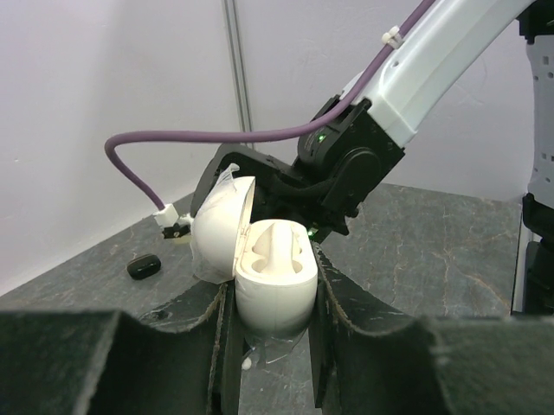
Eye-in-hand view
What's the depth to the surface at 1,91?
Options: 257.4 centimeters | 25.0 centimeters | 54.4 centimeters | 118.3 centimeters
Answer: 54.4 centimeters
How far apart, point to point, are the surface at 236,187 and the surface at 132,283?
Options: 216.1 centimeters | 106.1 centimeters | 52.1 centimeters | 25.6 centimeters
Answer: 52.1 centimeters
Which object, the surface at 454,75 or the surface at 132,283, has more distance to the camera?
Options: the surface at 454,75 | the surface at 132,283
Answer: the surface at 132,283
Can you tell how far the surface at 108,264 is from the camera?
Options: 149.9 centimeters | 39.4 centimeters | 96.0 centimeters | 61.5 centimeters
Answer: 61.5 centimeters
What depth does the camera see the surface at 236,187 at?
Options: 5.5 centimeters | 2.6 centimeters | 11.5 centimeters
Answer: 11.5 centimeters
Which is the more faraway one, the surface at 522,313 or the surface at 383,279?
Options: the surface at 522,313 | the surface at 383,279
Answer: the surface at 383,279
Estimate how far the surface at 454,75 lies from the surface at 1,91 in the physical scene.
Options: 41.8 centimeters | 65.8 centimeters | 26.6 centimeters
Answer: 65.8 centimeters
